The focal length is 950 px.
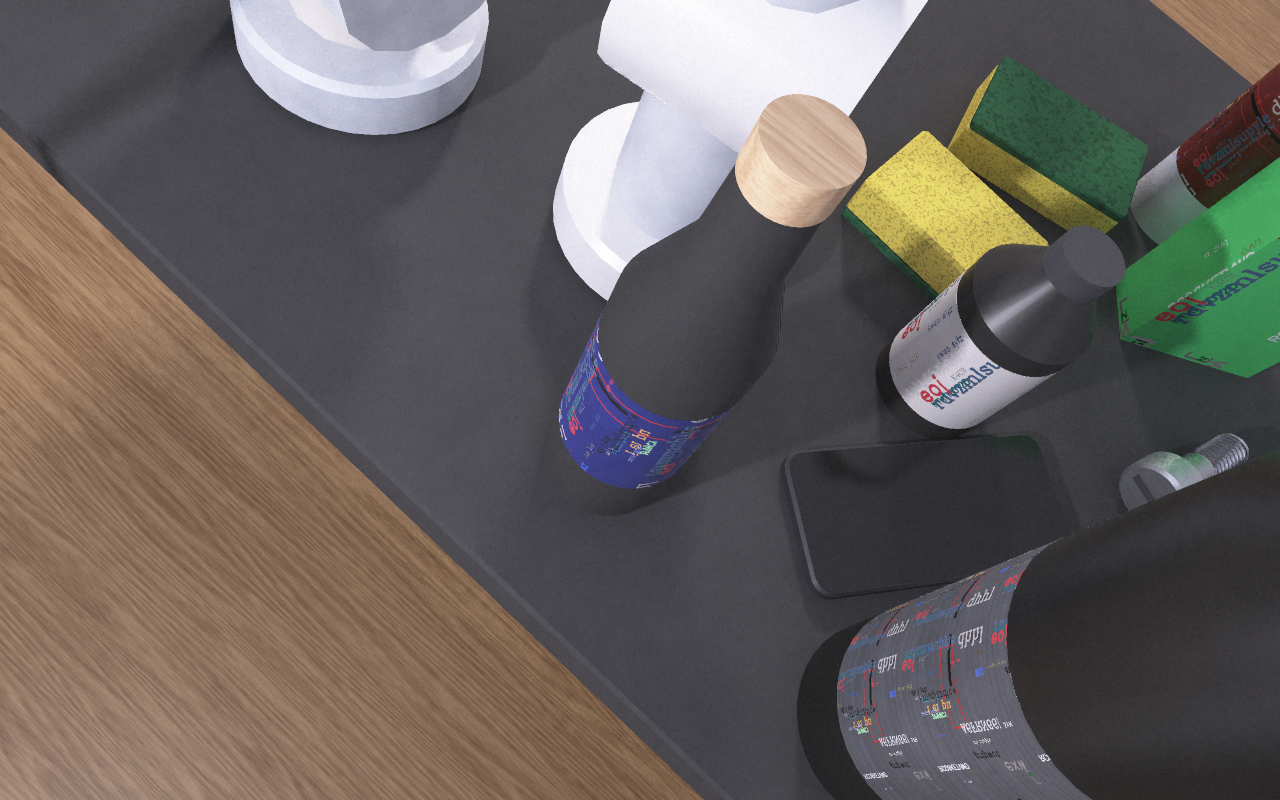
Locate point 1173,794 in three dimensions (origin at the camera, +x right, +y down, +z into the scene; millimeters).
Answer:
(138, 102, 245)

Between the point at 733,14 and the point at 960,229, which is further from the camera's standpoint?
the point at 960,229

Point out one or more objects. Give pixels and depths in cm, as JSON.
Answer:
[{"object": "sponge", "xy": [933, 215], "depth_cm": 51.9}]

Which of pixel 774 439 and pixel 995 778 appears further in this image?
pixel 774 439

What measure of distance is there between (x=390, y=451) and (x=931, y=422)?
0.268 metres

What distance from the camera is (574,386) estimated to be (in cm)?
37.3

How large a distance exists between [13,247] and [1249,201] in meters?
1.131

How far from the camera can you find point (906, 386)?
0.480 metres

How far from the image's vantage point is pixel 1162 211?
1.942 ft

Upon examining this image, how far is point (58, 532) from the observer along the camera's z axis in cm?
92.6

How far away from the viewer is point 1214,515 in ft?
0.741

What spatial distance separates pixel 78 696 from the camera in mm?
875

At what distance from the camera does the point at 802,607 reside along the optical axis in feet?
1.447

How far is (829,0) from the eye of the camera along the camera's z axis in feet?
1.093

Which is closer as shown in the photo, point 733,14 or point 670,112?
point 733,14

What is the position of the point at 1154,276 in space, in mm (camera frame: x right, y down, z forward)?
(297, -71, 548)

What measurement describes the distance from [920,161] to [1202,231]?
156 millimetres

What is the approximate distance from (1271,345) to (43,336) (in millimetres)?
1089
